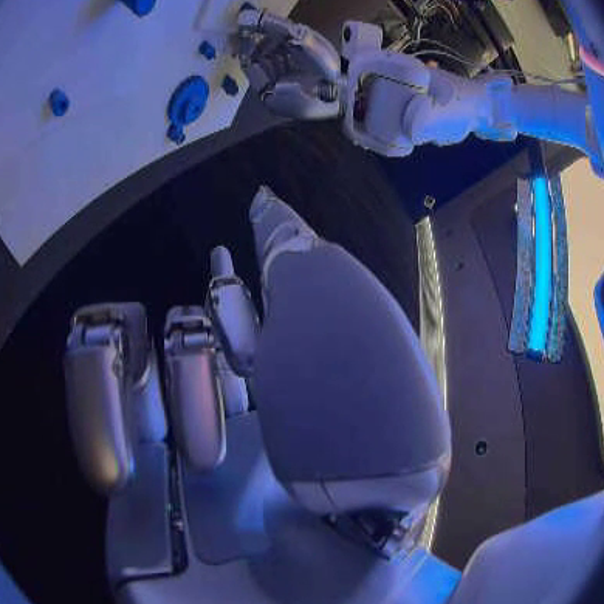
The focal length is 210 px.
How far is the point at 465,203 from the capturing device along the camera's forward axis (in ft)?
6.53

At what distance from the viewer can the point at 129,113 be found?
0.13 metres

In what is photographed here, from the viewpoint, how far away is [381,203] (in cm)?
184.8

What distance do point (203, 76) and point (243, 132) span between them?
292mm

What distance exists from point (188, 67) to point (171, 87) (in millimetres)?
27

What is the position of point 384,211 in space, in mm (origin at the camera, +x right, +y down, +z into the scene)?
(805, -684, 1857)

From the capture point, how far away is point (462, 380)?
48.57 inches

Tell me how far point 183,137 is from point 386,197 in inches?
86.50

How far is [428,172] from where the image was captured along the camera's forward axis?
2160 mm

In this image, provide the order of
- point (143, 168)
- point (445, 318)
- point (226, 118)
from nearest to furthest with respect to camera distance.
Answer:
point (143, 168)
point (226, 118)
point (445, 318)

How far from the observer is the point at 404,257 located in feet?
6.30

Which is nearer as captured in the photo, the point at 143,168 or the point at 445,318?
the point at 143,168

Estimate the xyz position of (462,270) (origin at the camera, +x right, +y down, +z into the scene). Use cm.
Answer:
(153.5, -21.8, 167.1)

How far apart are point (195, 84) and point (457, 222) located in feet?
8.84

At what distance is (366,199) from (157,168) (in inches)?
65.53

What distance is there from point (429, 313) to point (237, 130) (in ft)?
6.38

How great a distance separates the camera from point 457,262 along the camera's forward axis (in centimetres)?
175.9

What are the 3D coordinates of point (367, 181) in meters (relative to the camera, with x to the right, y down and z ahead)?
(0.625, -0.879, 1.769)

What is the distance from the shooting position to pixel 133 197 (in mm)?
253

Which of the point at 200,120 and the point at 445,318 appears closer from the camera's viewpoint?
the point at 200,120

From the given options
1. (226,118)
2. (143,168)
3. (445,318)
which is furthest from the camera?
(445,318)

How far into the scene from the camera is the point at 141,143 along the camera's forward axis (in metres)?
0.18
